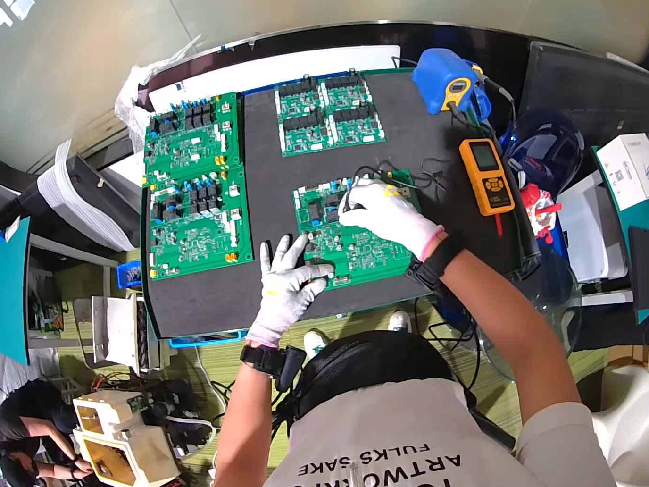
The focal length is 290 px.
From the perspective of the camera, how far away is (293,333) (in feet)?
4.15

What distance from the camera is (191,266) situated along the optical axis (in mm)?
455

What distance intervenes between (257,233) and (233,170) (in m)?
0.13

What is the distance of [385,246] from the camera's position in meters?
0.45

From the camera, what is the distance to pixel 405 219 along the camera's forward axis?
0.33 m

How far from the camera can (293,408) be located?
388mm

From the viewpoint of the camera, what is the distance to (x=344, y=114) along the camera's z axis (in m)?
0.50

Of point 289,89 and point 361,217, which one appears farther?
point 289,89

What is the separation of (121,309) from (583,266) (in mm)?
1936

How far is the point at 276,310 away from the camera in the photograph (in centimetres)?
38.2

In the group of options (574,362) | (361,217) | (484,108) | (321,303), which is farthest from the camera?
(574,362)

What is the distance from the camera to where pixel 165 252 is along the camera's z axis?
0.47 metres

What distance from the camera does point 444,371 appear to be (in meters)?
0.40

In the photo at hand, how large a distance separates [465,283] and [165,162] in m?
0.53

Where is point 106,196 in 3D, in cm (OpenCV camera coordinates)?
(-104.0, -22.8, 107.4)

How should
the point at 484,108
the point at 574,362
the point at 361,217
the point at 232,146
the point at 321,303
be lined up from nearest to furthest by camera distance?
1. the point at 361,217
2. the point at 321,303
3. the point at 232,146
4. the point at 484,108
5. the point at 574,362

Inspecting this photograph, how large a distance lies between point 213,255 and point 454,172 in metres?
0.45

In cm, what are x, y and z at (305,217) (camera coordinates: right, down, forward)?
(-3.0, -4.1, 46.1)

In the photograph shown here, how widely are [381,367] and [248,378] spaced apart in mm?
179

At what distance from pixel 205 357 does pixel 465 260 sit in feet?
4.42

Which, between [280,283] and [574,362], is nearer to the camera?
[280,283]

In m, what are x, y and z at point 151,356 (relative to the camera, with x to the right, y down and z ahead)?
(-0.694, 0.443, 0.938)

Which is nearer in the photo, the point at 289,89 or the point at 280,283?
the point at 280,283
